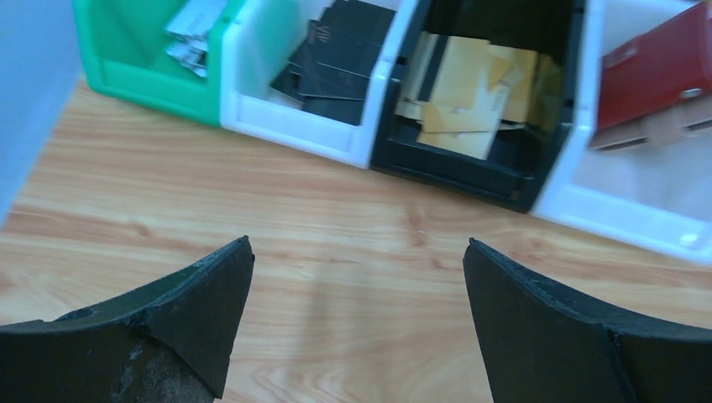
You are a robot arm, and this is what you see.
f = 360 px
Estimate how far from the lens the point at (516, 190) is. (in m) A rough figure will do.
0.25 meters.
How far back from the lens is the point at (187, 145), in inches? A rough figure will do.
12 inches.
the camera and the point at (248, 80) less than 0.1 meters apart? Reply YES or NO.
NO.
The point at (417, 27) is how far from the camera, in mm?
254 millimeters.
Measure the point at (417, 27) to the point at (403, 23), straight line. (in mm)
10 millimeters.
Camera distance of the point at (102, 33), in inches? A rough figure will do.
11 inches.
